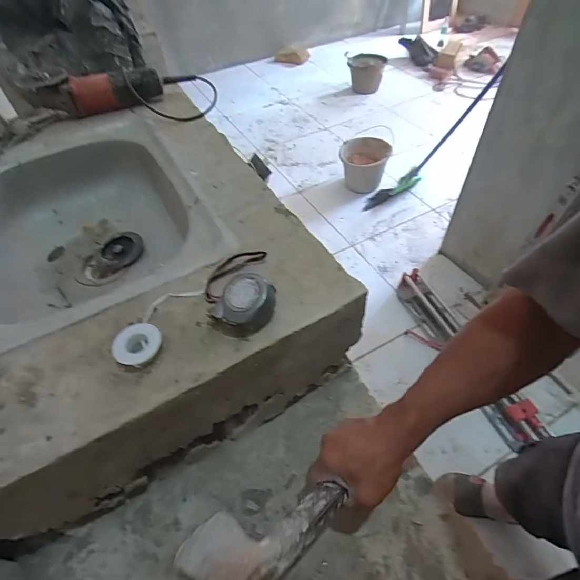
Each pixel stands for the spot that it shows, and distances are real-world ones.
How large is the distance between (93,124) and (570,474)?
3.349 ft

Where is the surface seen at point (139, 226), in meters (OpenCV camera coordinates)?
(-0.304, -0.129, 0.746)

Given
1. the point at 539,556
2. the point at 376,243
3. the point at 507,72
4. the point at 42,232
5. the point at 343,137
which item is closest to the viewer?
the point at 42,232

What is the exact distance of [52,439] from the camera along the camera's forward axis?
1.182 ft

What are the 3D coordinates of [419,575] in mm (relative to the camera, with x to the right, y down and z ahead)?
(151, 333, 432)

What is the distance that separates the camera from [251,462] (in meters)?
0.508

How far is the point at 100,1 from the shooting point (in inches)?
72.04

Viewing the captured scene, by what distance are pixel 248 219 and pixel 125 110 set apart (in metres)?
0.474

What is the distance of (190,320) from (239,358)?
8.3 centimetres

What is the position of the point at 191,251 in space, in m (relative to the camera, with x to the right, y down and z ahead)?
(-0.140, -0.054, 0.525)

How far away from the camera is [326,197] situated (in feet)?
6.782

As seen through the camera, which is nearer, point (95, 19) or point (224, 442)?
point (224, 442)

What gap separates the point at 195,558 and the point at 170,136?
69.7 centimetres

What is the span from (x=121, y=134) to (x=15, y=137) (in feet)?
0.776

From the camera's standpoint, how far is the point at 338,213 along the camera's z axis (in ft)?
6.396

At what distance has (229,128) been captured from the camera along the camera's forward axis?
264.3cm

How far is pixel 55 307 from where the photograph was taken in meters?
0.641

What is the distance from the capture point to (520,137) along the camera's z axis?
4.087ft

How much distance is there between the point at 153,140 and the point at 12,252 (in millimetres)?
335

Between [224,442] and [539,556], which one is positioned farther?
[539,556]

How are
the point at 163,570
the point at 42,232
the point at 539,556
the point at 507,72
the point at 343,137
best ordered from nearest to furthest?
the point at 163,570 → the point at 42,232 → the point at 539,556 → the point at 507,72 → the point at 343,137

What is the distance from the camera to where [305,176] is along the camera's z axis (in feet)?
7.286
